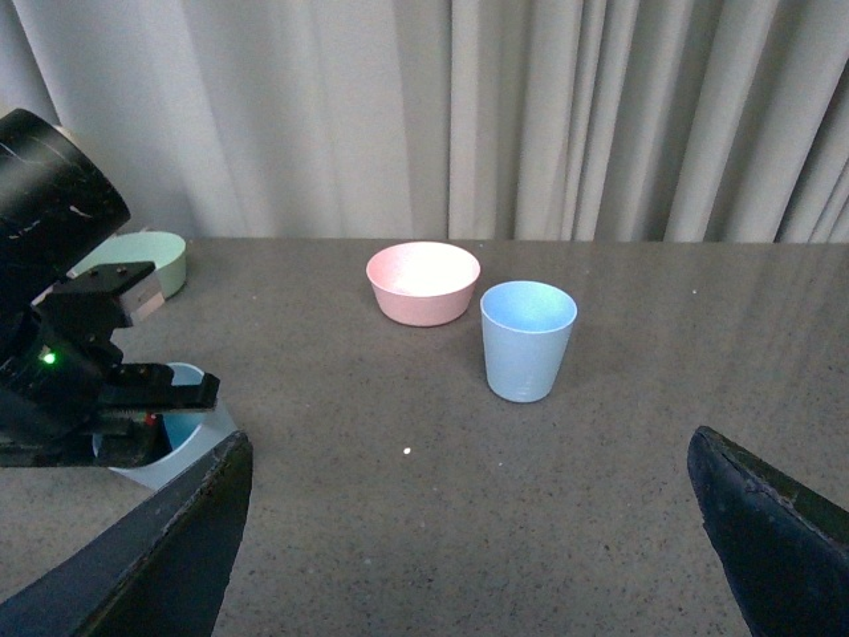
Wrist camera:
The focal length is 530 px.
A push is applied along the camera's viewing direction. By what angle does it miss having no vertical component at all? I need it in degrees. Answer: 33
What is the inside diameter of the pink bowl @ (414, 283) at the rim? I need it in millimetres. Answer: 114
